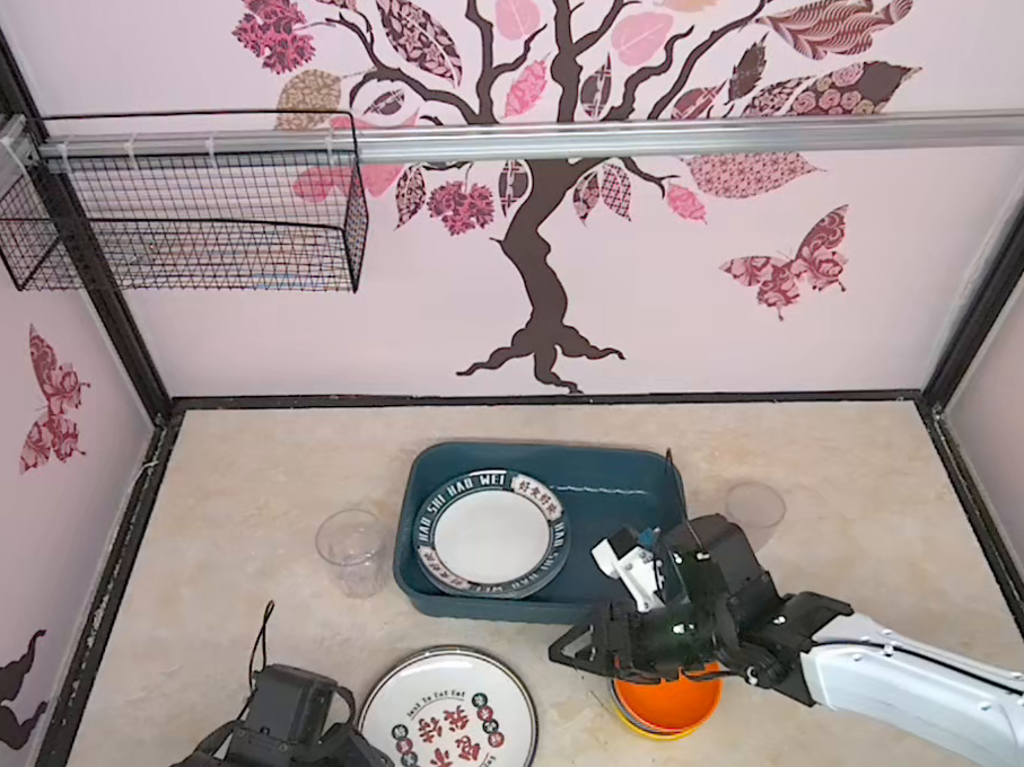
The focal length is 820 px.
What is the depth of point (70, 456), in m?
1.051
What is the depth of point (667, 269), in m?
1.119
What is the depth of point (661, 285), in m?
1.151
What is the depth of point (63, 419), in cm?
103.4
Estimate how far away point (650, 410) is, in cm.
123.6
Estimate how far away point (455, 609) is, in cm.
100.4
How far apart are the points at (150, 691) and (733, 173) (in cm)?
93.6
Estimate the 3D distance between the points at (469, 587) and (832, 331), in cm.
65.6
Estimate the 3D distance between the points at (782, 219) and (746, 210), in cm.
5.0
